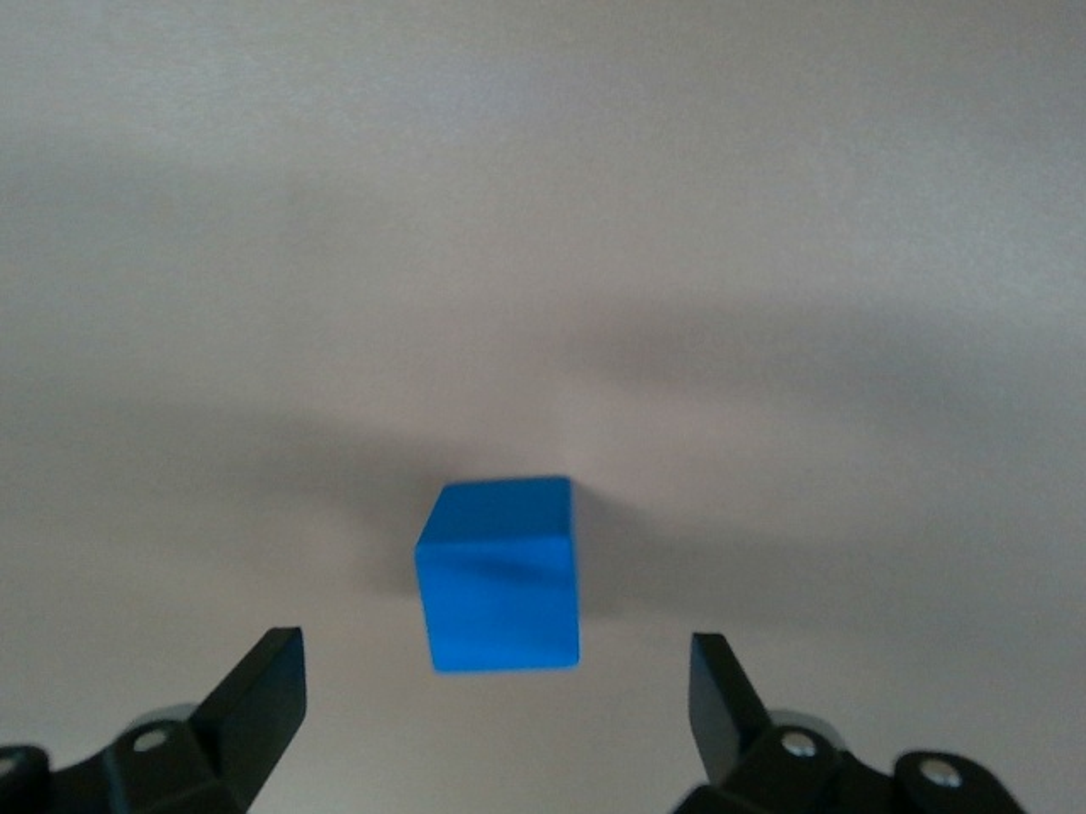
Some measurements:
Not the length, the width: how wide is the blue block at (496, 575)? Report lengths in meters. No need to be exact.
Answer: 0.05 meters
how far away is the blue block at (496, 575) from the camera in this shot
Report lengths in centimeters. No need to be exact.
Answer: 21 centimeters
